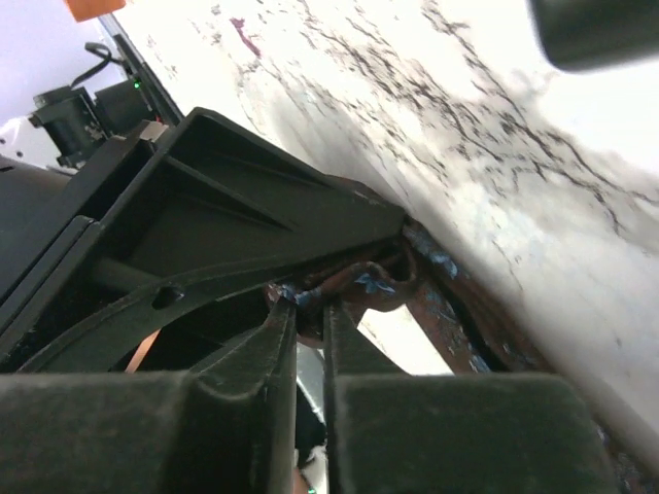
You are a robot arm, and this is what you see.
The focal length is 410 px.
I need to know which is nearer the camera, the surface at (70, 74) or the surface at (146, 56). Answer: The surface at (146, 56)
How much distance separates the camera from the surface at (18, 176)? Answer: 5 in
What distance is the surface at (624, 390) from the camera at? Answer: 4 in
